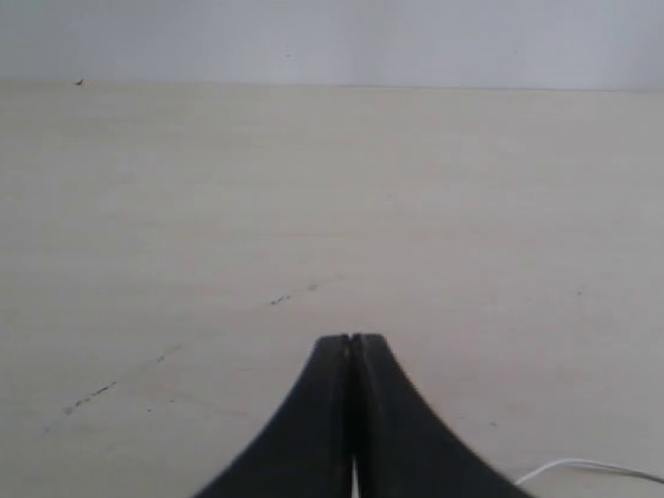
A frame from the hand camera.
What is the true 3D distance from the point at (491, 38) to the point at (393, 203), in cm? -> 28
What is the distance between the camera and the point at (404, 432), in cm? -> 8
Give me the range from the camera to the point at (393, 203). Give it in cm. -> 47
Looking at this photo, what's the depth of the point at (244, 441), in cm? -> 30
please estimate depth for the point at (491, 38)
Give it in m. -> 0.63
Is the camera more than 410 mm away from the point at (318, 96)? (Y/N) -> Y.
